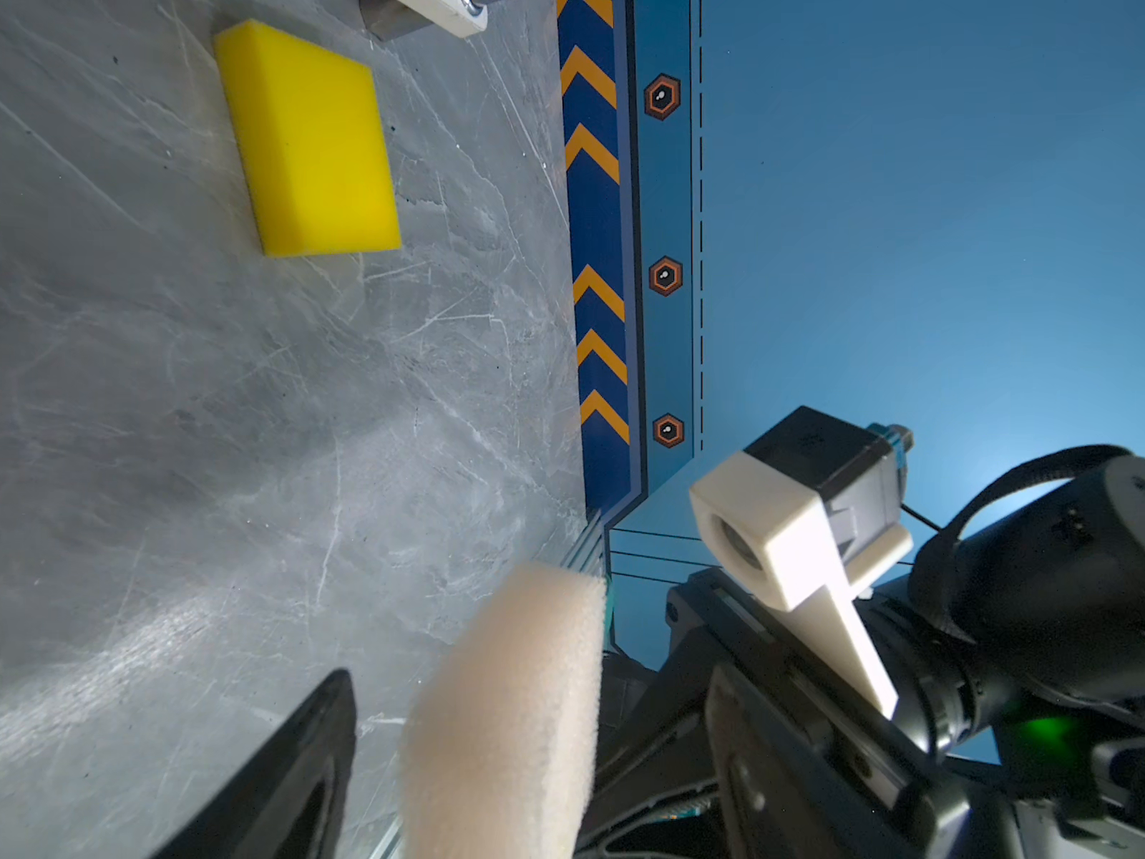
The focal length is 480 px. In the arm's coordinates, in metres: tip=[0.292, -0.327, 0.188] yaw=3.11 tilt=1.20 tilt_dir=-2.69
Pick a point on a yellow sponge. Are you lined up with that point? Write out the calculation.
Yellow sponge: at (301, 96)
Spot straight below the gripper: (60, 579)
Gap right in the picture ≈ 0.072 m
Gap up in the picture ≈ 0.183 m
Picture right, in the arm's axes = (cos(yaw), sin(yaw)) = (cos(3.11), sin(3.11)) = (-1.000, 0.032)
Picture up, in the arm's axes = (-sin(yaw), cos(yaw)) = (-0.032, -1.000)
Move = gap right × picture right + gap up × picture up = 0.072 × (-1.000, 0.032) + 0.183 × (-0.032, -1.000) = (-0.078, -0.181) m
New position = tip + move = (0.292, -0.327) + (-0.078, -0.181) = (0.214, -0.508) m
Distance to move = √((-0.078)² + (-0.181)²) = 0.197 m
Lined up (within 0.02 m)? 0.197 ≥ 0.02, so no
